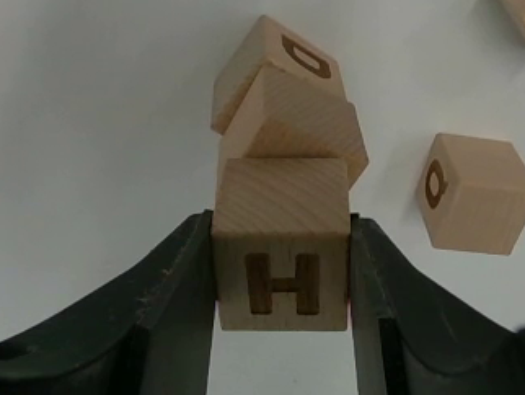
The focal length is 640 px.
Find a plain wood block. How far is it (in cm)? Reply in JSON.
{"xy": [284, 118], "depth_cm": 15.6}
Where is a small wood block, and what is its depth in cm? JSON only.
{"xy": [476, 190], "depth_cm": 20.7}
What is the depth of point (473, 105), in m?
0.223
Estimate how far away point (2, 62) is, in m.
0.200
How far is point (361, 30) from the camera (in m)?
0.203
